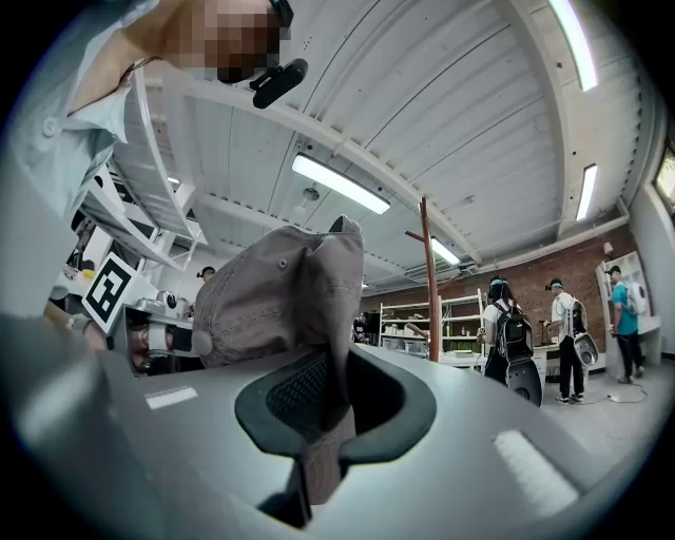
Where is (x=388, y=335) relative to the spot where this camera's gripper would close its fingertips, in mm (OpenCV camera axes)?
(1417, 1901, 4084)

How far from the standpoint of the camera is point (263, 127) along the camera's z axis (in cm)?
128.8

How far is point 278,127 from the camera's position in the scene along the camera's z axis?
1.301 meters

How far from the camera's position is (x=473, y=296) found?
284.3cm

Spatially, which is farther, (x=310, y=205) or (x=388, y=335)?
(x=388, y=335)

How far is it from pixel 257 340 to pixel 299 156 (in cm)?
167.0

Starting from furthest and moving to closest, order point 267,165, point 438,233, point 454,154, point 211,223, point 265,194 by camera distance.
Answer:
point 211,223 → point 438,233 → point 265,194 → point 267,165 → point 454,154

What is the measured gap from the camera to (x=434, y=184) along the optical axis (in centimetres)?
174.7

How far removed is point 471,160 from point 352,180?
4.657 feet

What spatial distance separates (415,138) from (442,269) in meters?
3.269

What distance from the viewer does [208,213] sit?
9.283 feet

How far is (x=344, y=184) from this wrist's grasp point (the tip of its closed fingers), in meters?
1.746

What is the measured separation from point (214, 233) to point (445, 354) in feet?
18.950

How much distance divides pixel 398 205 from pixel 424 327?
329.8 centimetres

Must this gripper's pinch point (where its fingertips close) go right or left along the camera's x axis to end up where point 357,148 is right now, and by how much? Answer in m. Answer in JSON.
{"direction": "right", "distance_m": 0.196}

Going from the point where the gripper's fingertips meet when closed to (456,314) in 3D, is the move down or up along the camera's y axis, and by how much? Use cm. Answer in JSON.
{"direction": "down", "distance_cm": 114.4}

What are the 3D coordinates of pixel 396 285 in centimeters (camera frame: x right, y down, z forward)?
(173.9, 55.7, 466.2)

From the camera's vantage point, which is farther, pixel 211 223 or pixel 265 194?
pixel 211 223

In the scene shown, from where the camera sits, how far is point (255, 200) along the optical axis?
8.152ft

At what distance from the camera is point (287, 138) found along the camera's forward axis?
1.440 metres

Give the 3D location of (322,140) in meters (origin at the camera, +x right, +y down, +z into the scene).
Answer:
(-0.161, -1.223, 1.300)

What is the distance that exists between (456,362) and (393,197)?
2.424 meters

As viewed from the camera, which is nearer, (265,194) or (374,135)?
(374,135)

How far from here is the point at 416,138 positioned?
1.271 m

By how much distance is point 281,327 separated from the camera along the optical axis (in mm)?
108

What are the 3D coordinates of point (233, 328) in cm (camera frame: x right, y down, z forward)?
(-7.8, 4.6, 10.1)

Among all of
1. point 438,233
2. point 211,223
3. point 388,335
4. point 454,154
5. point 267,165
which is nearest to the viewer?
point 454,154
